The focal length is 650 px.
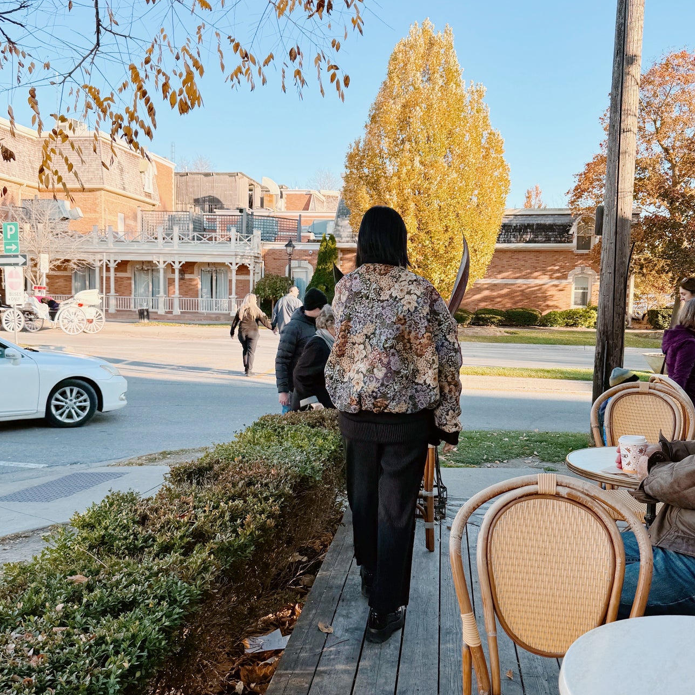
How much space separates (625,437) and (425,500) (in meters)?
1.70

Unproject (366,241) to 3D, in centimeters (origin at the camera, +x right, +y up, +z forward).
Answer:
(9, 50, 310)

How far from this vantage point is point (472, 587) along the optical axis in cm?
358

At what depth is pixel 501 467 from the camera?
22.2 ft

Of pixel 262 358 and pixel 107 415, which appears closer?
pixel 107 415

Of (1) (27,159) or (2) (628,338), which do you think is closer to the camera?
(2) (628,338)

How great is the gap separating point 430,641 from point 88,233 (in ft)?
130

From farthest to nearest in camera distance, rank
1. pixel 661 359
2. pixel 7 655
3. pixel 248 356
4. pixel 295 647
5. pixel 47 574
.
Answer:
pixel 248 356 → pixel 661 359 → pixel 295 647 → pixel 47 574 → pixel 7 655

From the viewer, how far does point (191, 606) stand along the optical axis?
2.02 m

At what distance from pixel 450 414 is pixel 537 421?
7.43m

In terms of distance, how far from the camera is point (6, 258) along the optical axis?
43.3 ft

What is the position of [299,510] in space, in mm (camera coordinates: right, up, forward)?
(-252, -861, 3415)

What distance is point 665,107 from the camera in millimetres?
26607

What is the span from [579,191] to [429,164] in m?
9.68

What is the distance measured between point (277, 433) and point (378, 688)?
2.21 m

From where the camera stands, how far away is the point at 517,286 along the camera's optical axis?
34.3m

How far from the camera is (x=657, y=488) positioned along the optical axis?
2.24 metres

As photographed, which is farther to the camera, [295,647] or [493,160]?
[493,160]

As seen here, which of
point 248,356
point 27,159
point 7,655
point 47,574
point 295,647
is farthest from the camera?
point 27,159

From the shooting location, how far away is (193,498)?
2.96m

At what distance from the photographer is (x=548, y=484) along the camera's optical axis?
6.46 ft

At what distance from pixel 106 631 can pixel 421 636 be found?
1.80 m

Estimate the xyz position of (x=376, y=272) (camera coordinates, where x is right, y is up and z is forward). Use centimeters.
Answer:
(14, 35, 307)
